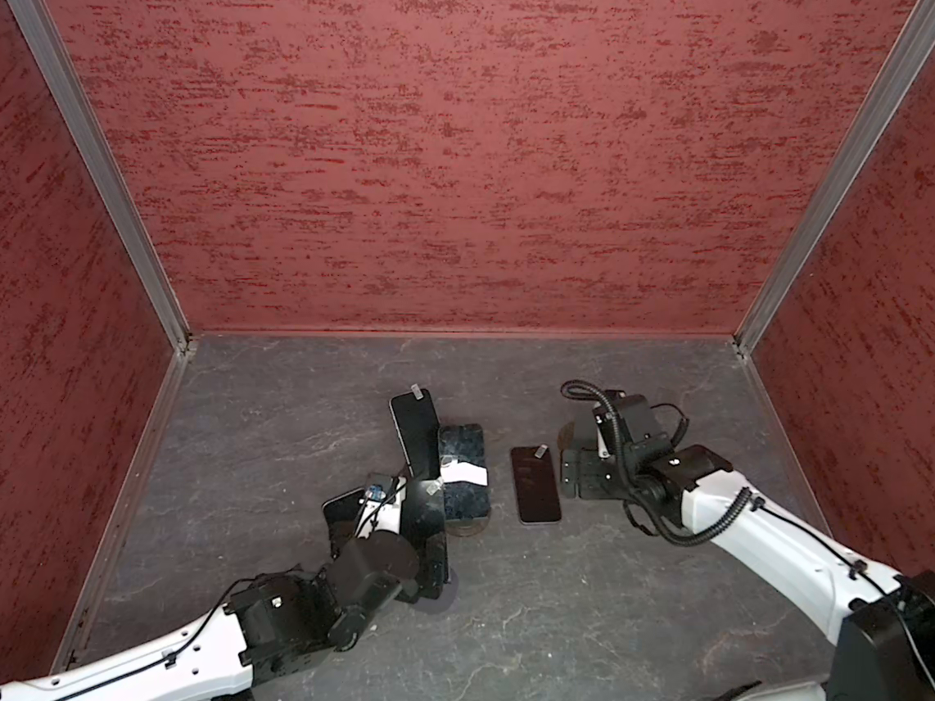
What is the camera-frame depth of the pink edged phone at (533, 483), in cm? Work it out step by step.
True span ~ 13.6 cm
Edge pixels: (533, 445), (533, 521)
Span in pixels = 521 - 445 = 76 px
Focal length ~ 590 px
Distance = focal length * true span / span in pixels = 590 * 13.6 / 76 = 105.6 cm
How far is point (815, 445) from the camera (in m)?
1.058
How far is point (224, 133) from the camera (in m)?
0.928
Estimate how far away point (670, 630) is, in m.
0.869
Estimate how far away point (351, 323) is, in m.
1.253
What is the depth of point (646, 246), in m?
1.092
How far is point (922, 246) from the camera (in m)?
0.830
